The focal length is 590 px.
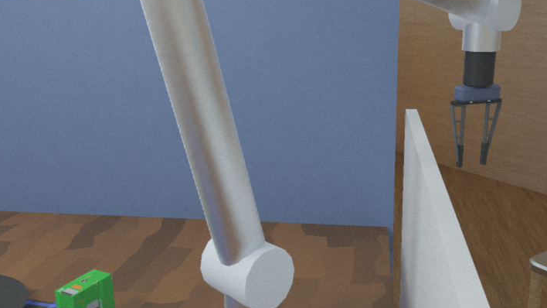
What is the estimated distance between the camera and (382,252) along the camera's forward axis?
1.05 m

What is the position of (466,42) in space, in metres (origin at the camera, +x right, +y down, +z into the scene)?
(0.314, -0.181, 0.968)

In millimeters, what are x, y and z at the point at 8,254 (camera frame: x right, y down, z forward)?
(-490, 186, 1069)

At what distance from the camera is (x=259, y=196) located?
118.7 centimetres

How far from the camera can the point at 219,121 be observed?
60.5cm

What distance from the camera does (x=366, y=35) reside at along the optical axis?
107.0 cm

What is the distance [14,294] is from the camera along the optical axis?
2.917 ft

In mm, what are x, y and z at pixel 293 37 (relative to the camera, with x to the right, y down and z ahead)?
(36, -216, 1092)

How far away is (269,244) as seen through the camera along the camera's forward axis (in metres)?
0.69

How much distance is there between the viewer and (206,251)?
2.332 ft

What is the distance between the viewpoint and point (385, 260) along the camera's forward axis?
1017mm

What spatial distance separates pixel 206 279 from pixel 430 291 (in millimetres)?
263

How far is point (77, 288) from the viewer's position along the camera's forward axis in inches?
30.62
